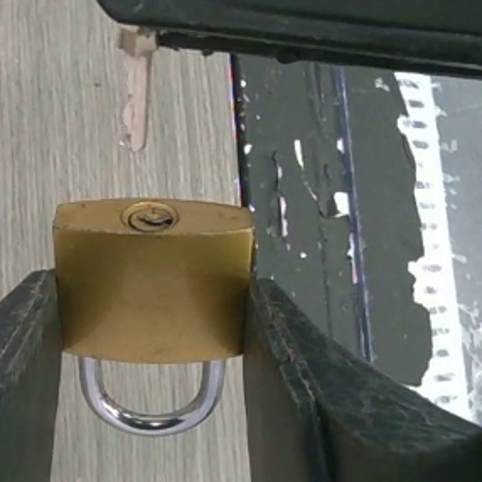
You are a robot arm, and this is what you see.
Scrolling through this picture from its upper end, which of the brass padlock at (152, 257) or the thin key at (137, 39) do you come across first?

The thin key.

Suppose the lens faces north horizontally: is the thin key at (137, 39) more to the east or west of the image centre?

West.

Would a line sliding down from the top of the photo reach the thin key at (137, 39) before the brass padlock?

Yes.

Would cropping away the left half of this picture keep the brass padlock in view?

No.

